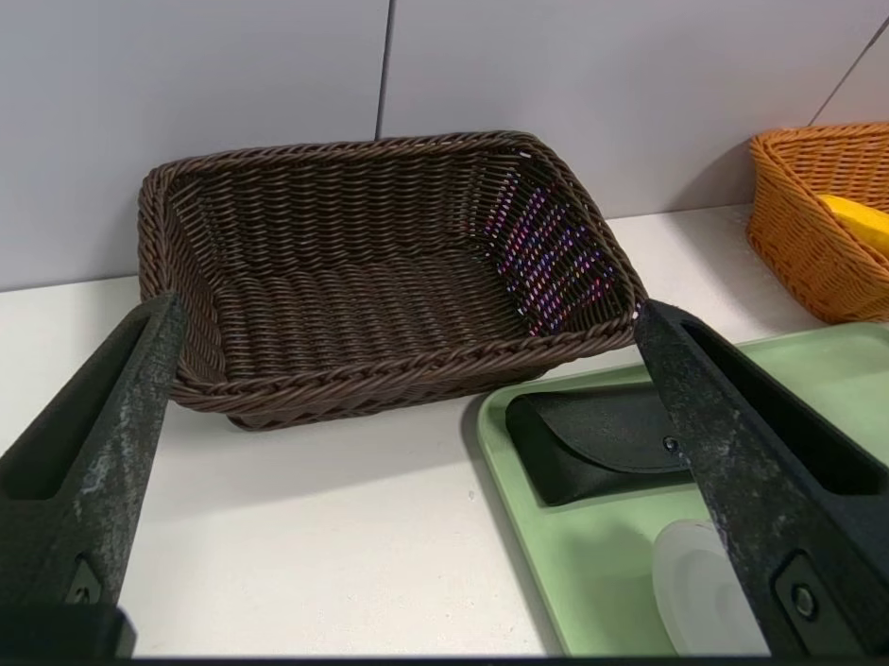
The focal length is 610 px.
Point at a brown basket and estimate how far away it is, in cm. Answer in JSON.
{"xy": [397, 269], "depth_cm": 49.5}
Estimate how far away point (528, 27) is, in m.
0.40
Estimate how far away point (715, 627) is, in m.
0.31
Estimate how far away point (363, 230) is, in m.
0.48
